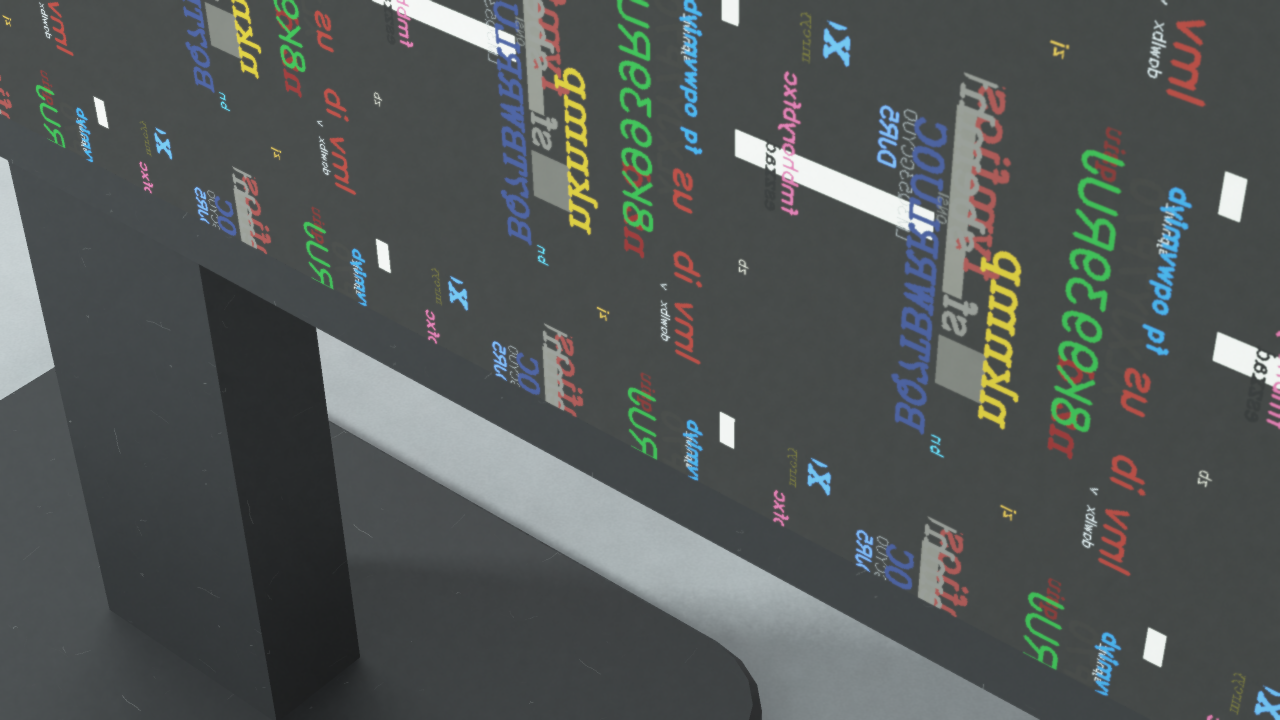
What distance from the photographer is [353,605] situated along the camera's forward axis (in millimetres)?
512

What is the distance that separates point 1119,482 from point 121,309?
23.0 cm

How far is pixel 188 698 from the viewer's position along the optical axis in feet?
1.610

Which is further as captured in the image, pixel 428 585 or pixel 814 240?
pixel 428 585

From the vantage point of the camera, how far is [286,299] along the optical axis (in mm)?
378

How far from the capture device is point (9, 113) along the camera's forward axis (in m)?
0.407

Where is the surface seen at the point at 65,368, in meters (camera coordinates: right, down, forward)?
(-0.118, 0.002, 0.466)

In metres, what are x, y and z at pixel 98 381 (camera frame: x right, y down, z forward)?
(-0.110, 0.004, 0.460)

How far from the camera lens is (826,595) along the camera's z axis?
322 mm

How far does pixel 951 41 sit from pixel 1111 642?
0.269 feet

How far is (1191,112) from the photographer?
239 millimetres

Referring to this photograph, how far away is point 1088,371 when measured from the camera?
267 mm

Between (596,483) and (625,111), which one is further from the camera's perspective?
(596,483)

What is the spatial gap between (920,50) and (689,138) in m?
0.042

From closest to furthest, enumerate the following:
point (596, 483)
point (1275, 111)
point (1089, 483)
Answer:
point (1275, 111), point (1089, 483), point (596, 483)

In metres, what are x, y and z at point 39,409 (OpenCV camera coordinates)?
(-0.151, 0.012, 0.570)

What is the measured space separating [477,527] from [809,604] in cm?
8.0

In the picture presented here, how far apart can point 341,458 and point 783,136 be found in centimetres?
29.1

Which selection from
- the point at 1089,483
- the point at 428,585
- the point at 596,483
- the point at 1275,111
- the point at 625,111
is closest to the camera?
the point at 1275,111

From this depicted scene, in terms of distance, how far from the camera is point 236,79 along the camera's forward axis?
1.161 feet

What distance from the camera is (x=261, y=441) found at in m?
0.444

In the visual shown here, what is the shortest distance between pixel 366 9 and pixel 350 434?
9.78 inches

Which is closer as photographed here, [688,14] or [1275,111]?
[1275,111]
